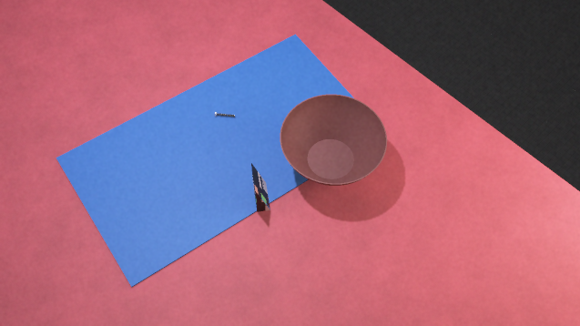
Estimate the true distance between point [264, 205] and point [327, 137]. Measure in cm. 16
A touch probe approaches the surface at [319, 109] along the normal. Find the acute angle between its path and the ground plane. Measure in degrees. 31
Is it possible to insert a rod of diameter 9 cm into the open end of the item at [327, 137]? yes
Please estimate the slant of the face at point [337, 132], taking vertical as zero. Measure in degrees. 41
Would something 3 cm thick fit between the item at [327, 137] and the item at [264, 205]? yes
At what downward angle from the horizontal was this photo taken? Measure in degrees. 59
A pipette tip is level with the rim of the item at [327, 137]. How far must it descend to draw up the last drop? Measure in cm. 6
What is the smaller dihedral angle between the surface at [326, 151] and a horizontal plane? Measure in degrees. 0
